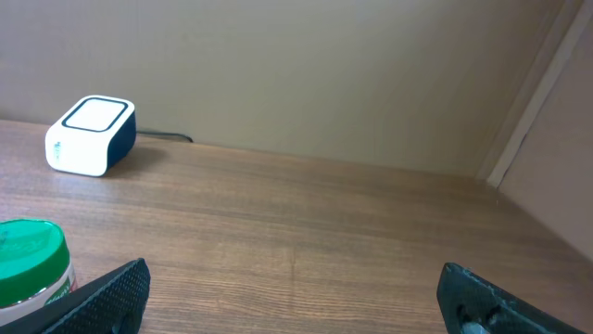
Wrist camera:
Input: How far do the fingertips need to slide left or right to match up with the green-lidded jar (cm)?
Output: 17.5 cm left
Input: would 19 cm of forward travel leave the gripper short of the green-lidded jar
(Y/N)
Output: N
